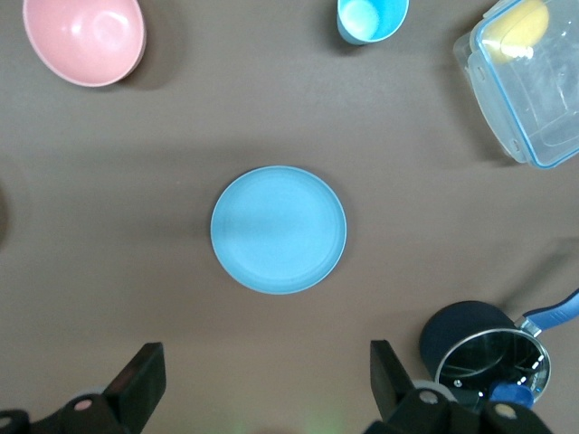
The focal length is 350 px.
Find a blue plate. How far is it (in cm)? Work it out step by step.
Pixel: (278, 221)
Edges: (211, 230), (346, 230)
Apparent size = 346 - 211 = 135 px
Real size ≈ 20.1 cm
Distance = focal length × real size / apparent size = 350 × 20.1 / 135 = 52.1 cm
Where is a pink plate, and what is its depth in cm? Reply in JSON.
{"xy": [89, 41], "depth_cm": 44.7}
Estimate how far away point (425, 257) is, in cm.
55.4
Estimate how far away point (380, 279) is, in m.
0.565
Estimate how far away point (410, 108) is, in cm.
48.9
